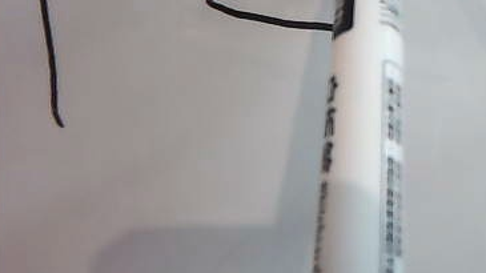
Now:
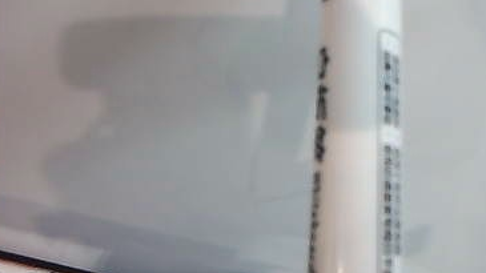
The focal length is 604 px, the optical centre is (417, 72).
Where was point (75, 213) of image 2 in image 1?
out of view
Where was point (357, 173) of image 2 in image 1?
moved
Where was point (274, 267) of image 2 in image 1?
out of view
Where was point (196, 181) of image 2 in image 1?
out of view
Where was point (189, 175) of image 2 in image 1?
out of view
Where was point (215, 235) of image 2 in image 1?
out of view
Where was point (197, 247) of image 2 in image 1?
out of view
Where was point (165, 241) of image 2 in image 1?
out of view
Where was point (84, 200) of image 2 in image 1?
out of view
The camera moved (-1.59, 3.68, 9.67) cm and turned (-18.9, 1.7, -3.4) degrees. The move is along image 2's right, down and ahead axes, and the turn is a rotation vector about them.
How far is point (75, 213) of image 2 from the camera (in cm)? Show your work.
In image 1: out of view, so can't triangulate
Depth ≈ 31.4 cm
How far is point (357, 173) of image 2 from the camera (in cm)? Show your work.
In image 1: it moved, so can't triangulate
Depth ≈ 9.7 cm
